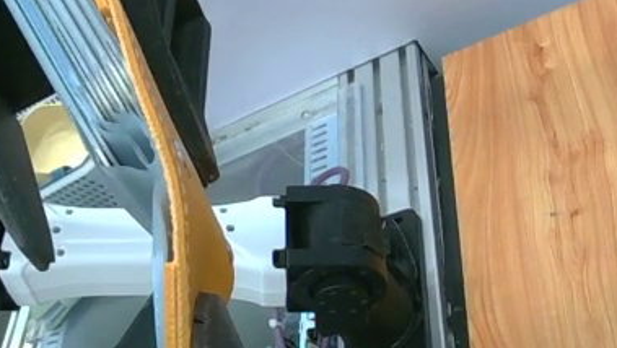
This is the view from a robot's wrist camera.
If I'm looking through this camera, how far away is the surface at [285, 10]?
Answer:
715 millimeters, roughly.
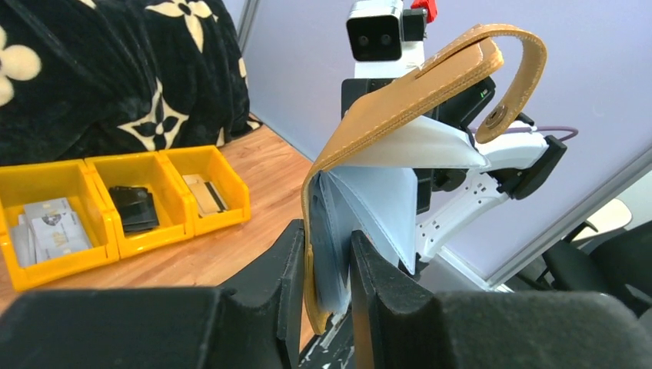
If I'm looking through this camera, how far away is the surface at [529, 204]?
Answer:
800 millimeters, roughly.
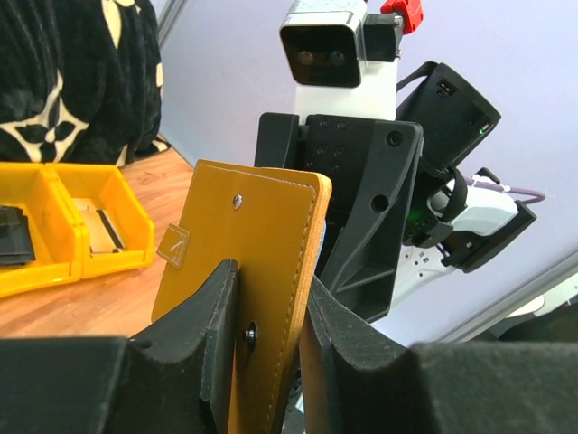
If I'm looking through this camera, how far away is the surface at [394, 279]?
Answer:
207 millimeters, roughly.
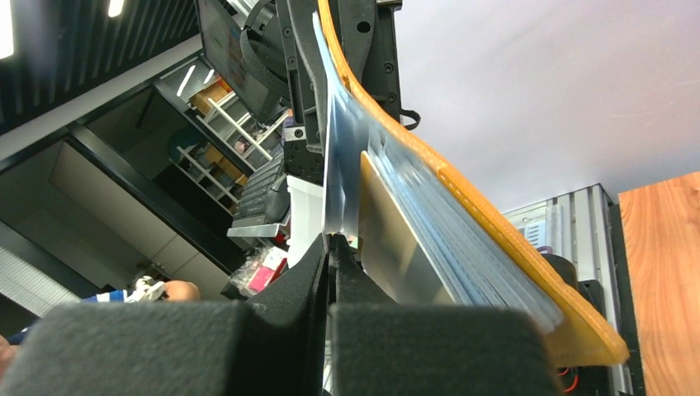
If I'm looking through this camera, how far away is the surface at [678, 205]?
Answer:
485 millimeters, roughly.
